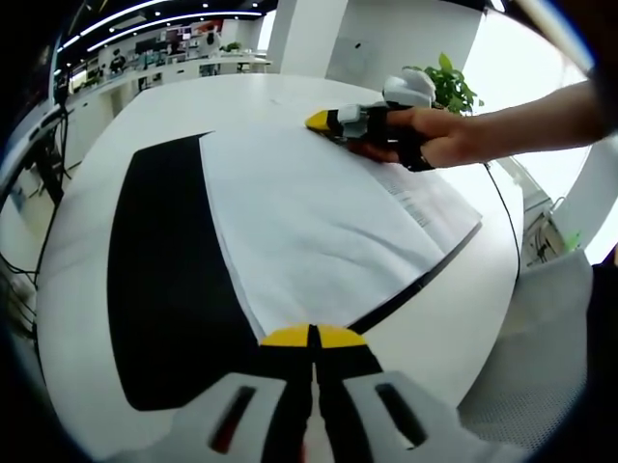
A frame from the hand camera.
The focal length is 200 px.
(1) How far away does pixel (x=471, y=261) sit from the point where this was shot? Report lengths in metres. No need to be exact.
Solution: 0.20 m
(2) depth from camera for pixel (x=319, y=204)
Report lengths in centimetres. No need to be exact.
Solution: 19 cm
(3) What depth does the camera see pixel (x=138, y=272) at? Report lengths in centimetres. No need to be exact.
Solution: 11 cm
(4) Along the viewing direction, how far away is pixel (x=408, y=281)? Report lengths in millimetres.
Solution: 156 mm
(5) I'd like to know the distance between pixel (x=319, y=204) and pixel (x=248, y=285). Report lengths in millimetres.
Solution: 101 mm
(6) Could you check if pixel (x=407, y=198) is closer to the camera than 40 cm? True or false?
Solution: true
